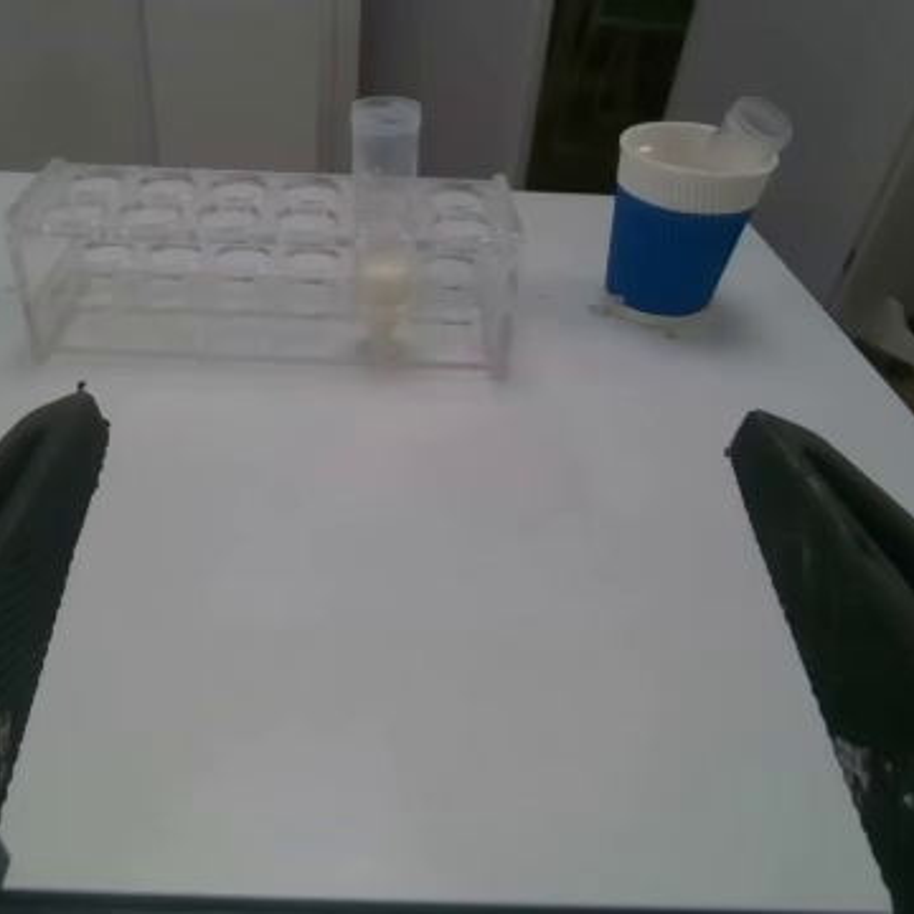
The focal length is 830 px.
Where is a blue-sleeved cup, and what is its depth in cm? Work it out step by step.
Pixel: (691, 181)
Endpoints: (680, 319), (701, 124)
Apparent span = √((701 − 680)² + (319 − 124)²) = 196 px
Actual span ≈ 10.3 cm
Distance from the camera = focal length × actual span / apparent span = 830 × 10.3 / 196 = 43.6 cm
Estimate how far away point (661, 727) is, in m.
0.264
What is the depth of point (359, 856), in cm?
23.0
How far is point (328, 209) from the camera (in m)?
0.413
